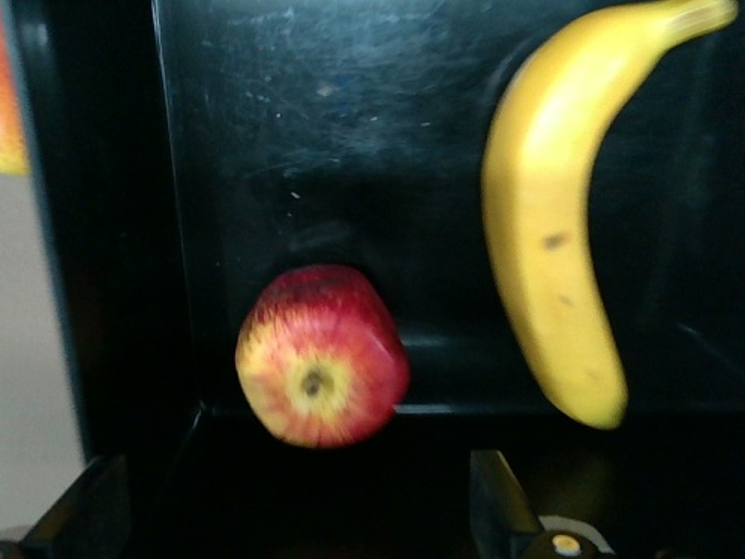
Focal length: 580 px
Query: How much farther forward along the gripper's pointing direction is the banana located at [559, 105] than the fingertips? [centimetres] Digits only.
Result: 6.4
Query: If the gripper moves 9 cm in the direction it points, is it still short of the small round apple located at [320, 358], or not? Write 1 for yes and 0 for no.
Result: 0
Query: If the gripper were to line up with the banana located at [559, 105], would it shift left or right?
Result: right
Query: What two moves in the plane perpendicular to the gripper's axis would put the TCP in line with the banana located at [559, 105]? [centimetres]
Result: 9.3 right; 11.0 up
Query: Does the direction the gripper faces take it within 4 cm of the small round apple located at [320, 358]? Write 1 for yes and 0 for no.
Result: 1
